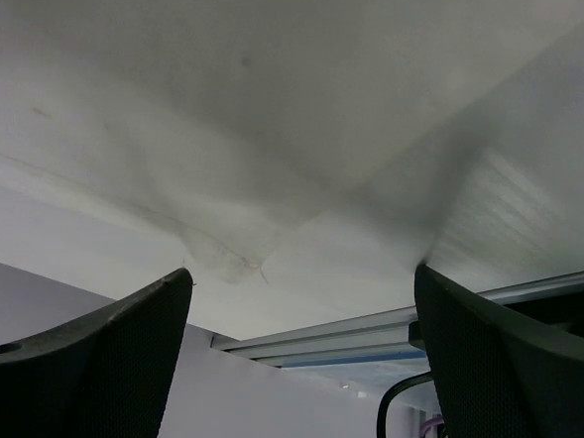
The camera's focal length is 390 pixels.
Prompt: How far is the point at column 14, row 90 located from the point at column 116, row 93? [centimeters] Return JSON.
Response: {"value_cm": 2.8}

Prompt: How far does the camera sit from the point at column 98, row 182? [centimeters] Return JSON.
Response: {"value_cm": 13.1}

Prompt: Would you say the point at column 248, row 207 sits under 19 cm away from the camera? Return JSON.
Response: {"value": true}

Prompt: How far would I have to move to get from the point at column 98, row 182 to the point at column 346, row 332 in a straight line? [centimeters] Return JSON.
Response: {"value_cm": 16.5}

